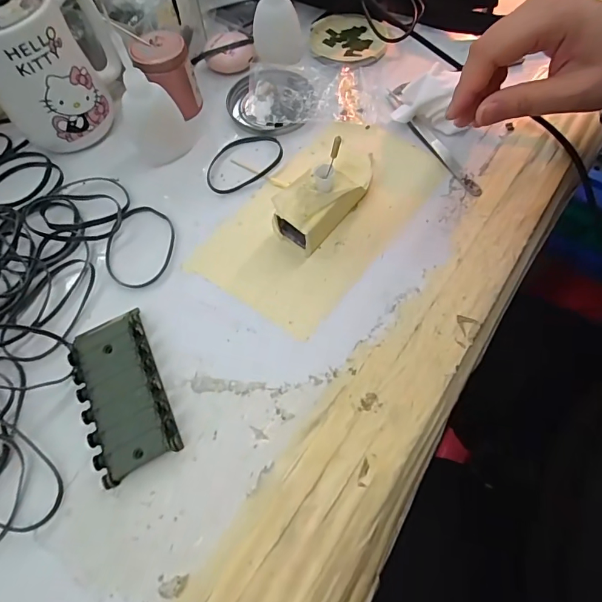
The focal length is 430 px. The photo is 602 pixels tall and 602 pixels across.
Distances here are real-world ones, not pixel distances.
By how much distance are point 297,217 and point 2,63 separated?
0.228 metres

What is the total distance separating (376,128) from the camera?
0.358 meters

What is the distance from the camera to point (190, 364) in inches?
11.53

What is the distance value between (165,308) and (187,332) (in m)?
0.024

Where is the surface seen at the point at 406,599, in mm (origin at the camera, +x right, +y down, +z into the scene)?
(96, 258, 436)

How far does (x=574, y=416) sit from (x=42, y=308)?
445 millimetres

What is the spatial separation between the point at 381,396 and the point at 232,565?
11.5 centimetres

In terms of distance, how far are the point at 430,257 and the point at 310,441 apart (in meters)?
0.148

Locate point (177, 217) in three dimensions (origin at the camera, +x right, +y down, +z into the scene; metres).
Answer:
(-0.096, -0.068, 0.337)

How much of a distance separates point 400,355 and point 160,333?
0.159m

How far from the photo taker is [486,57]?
0.729ft

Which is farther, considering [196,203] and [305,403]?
[196,203]

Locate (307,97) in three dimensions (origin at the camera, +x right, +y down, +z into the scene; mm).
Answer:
(6, -187, 371)

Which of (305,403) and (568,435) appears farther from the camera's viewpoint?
(568,435)

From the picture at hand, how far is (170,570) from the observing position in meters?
0.254

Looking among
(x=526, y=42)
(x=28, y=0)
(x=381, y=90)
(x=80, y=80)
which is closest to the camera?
(x=526, y=42)

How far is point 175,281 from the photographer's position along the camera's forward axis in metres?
0.315

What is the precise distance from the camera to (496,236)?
313mm

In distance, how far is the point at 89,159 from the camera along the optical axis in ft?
1.209

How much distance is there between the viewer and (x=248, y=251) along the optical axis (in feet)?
1.053

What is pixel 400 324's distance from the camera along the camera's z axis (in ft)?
0.961

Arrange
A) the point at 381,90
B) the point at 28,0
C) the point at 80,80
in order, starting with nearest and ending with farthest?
the point at 28,0 < the point at 80,80 < the point at 381,90

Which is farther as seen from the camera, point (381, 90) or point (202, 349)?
point (381, 90)
